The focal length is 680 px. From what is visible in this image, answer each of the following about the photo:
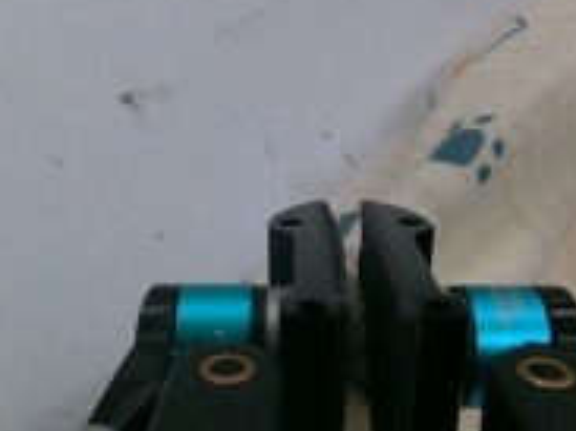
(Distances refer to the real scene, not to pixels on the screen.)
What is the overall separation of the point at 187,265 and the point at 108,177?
3.0cm

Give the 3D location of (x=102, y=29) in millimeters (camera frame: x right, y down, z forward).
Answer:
(-53, -53, 193)

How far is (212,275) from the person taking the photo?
0.149 metres

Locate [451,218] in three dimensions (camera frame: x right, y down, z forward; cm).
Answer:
(3.5, 0.1, 14.6)

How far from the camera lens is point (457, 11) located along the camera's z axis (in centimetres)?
23.7

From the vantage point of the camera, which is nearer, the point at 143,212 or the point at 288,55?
the point at 143,212

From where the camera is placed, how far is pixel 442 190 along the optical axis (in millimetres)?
141

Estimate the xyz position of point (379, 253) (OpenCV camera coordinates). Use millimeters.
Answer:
(12, 5, 90)

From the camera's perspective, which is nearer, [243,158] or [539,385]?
[539,385]

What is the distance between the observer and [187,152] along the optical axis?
0.559 feet

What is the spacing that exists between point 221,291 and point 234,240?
71mm

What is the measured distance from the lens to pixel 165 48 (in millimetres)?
193

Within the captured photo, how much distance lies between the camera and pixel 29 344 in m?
0.131

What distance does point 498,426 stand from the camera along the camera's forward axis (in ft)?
0.224

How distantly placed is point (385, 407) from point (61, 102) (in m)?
0.124

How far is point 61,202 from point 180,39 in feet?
0.224

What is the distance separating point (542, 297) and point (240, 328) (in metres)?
0.036

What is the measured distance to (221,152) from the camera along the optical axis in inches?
6.79

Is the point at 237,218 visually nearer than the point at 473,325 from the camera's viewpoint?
No

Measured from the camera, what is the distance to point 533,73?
165 millimetres

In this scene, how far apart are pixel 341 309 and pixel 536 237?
0.101m

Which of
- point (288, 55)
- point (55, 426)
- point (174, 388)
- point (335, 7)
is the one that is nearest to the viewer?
point (174, 388)

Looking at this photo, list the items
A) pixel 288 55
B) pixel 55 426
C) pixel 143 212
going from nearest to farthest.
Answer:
pixel 55 426
pixel 143 212
pixel 288 55
